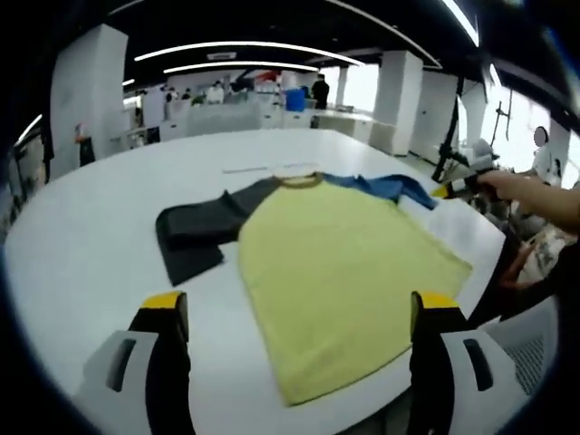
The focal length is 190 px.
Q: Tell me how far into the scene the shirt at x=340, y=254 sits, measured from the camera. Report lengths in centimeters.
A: About 27.6 centimeters.
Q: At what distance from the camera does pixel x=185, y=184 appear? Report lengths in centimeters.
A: About 42.9 centimeters.
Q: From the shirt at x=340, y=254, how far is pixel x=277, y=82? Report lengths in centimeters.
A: About 672.8 centimeters.
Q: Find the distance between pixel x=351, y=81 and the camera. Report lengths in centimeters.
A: About 482.6 centimeters.
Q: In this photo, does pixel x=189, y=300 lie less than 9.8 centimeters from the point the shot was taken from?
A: No.
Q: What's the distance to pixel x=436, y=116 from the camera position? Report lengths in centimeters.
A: About 330.1 centimeters.
